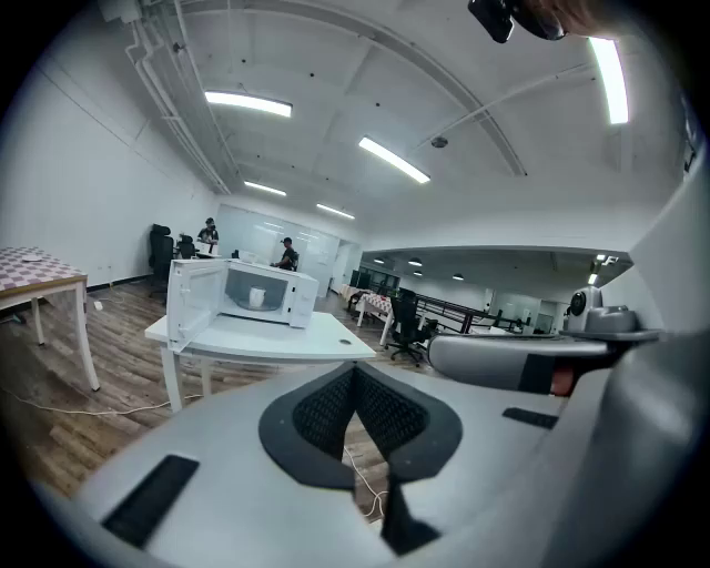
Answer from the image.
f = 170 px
**Question:** Tell me the distance from the viewpoint to the spot at [269, 142]. Tell me briefly.
**Answer:** About 313 centimetres from the camera.

**Question:** The cup at pixel [257, 296] — depth? Tell me briefly.
**Answer:** 74 centimetres from the camera.

**Question:** If I'm looking through this camera, how far away is the spot at [221, 347]? Tell me briefly.
**Answer:** Roughly 43 centimetres from the viewpoint.

**Question:** How much farther off is the spot at [330, 251] than the spot at [381, 182]? Tell me briefly.
**Answer:** Just about 176 centimetres.

**Question:** Estimate, in the real 3D scene, the distance from the spot at [275, 212] to the cup at pixel [257, 296]. Answer in a sentence.
**Answer:** It comes to 549 centimetres.

**Question:** What distance is the spot at [275, 212] from the camera at? Tell me briefly.
**Answer:** About 515 centimetres from the camera.

**Question:** Next, the distance between the spot at [330, 251] and the spot at [269, 142]. Tell me briefly.
**Answer:** Estimated: 383 centimetres.

**Question:** Measure how far the spot at [269, 330] and the spot at [381, 182] are from each other. Answer in a sentence.
**Answer:** I get 470 centimetres.

